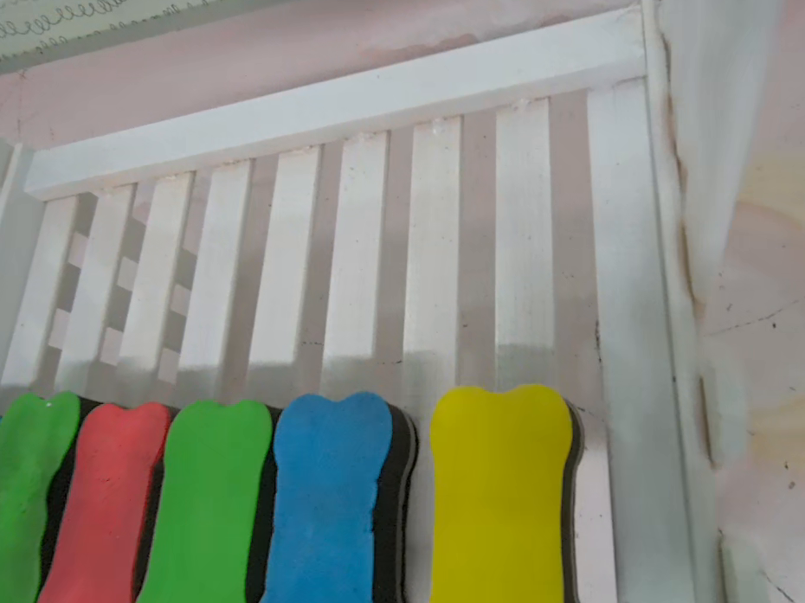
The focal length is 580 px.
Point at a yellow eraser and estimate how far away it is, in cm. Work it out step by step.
Location: (499, 525)
Endpoints: (434, 544), (574, 550)
Apparent size = sqrt((574 - 434)^2 + (550 - 544)^2) = 140 px
Physical size: about 3.5 cm
Depth = focal length * physical size / apparent size = 580 * 3.5 / 140 = 14.5 cm
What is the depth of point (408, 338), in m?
0.190
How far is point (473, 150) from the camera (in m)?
0.211
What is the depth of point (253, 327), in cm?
21.9
